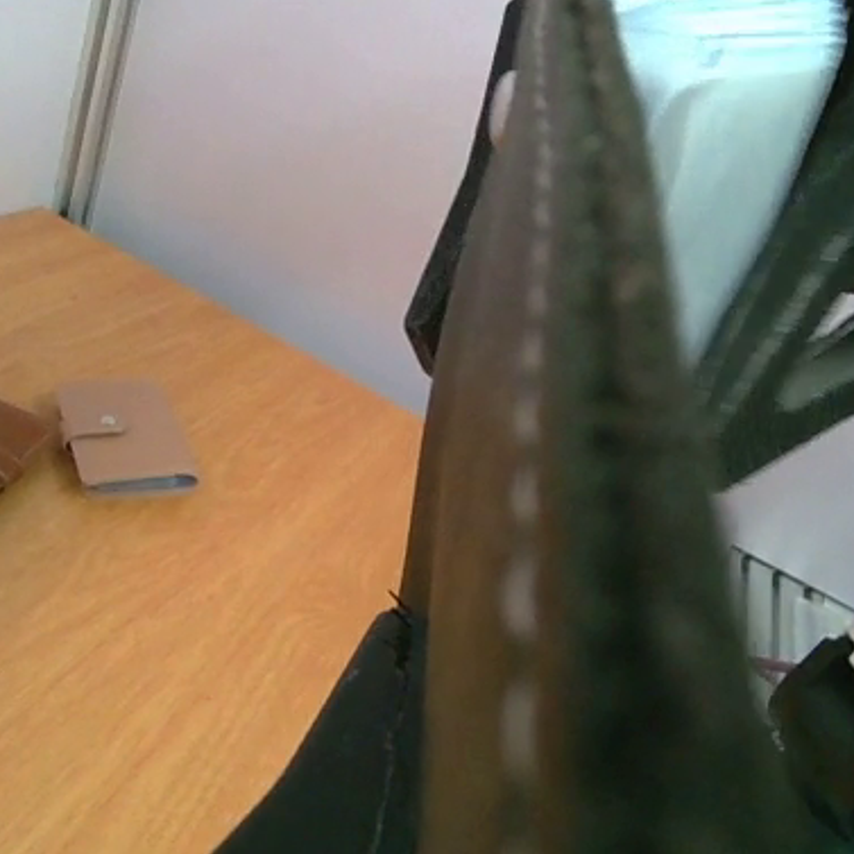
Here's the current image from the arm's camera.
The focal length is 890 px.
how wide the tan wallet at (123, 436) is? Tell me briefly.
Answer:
I'd put it at 7.9 centimetres.
